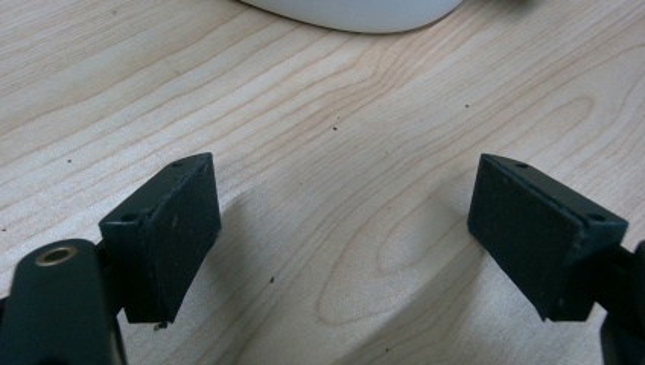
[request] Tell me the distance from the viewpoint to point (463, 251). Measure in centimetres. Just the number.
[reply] 9.7
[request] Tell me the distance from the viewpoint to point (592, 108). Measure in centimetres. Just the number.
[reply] 12.0
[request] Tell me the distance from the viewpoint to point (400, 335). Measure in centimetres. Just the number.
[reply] 8.8
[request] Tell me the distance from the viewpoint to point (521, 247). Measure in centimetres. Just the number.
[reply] 7.2
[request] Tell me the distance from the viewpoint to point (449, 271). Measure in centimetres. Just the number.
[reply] 9.5
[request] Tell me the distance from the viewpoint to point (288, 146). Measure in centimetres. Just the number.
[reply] 11.2
